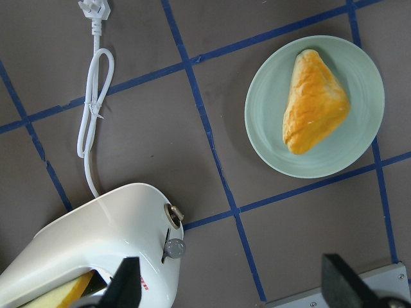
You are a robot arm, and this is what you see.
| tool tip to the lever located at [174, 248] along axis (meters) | 0.174 |
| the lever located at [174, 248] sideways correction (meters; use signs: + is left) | +0.050 |
